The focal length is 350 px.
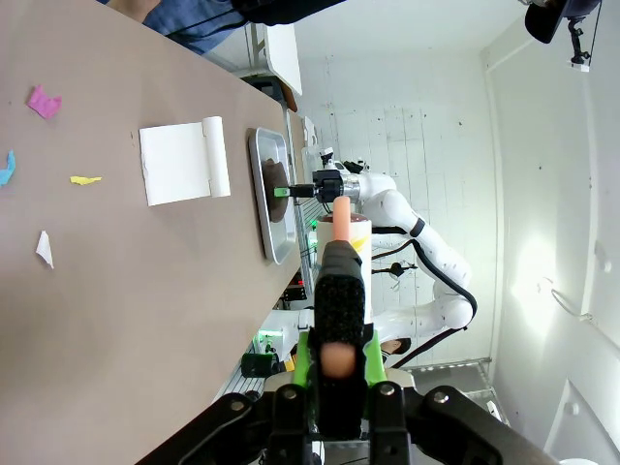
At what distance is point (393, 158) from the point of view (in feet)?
12.053

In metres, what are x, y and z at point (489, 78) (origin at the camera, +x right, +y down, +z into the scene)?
(1.970, -1.750, 3.262)

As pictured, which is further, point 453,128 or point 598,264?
point 453,128

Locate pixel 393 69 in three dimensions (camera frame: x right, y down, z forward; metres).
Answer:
(0.902, -1.833, 3.465)

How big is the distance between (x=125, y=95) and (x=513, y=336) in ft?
12.683

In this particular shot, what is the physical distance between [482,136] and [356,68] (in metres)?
1.575

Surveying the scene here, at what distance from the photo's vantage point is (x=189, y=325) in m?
0.500

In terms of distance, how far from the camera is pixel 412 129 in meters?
3.568

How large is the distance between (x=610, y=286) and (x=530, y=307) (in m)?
1.263

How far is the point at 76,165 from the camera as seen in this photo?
0.298m

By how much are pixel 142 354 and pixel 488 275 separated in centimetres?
400.0

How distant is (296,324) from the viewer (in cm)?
114.9

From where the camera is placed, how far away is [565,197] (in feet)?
7.163

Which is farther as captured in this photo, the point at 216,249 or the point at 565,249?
the point at 565,249

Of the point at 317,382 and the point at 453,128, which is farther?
the point at 453,128

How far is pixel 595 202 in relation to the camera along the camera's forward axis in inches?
70.44

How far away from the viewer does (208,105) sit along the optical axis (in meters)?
0.624
